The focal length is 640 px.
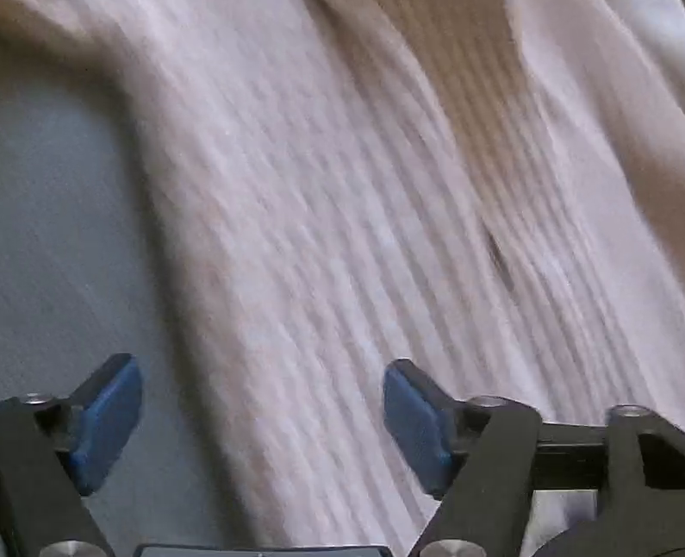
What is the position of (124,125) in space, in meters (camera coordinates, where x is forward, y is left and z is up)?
(0.208, 0.074, 0.052)

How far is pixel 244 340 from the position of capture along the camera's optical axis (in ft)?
0.665

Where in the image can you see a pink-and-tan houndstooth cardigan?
[347, 135]

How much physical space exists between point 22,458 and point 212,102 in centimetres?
17.0

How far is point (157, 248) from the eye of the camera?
0.202 meters

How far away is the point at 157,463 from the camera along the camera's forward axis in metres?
0.178

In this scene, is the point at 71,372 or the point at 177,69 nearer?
the point at 71,372

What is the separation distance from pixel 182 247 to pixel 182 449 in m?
0.063

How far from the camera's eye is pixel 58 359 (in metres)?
0.176

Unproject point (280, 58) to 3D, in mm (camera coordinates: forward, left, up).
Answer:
(255, 25, 90)

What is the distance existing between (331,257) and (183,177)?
61 mm

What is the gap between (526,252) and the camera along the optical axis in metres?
0.311

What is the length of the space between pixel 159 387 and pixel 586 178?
12.10 inches

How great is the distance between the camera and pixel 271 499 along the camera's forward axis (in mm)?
189

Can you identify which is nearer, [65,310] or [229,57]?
[65,310]

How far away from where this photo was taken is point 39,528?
0.222 feet

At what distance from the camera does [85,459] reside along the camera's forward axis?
0.096m
